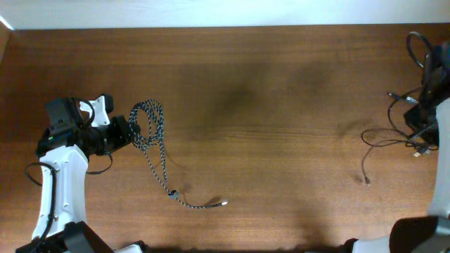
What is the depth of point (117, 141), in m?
0.727
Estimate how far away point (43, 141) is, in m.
0.573
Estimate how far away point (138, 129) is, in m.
0.817
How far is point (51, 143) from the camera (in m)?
0.563
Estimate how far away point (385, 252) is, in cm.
54.5
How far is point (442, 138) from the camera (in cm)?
47.0
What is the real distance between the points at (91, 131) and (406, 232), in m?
0.604
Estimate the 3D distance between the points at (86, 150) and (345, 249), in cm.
57.6
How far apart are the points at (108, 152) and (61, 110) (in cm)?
15.9
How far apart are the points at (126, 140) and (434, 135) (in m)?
0.625
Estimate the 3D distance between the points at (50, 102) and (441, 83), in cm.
67.7
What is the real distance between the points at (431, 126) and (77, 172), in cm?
62.3
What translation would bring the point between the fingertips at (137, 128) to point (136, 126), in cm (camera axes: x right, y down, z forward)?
0.0, -0.5, -0.8
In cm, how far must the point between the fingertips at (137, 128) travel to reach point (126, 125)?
4.4
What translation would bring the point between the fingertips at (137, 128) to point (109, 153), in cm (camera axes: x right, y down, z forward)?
-4.8, 5.8, -6.7
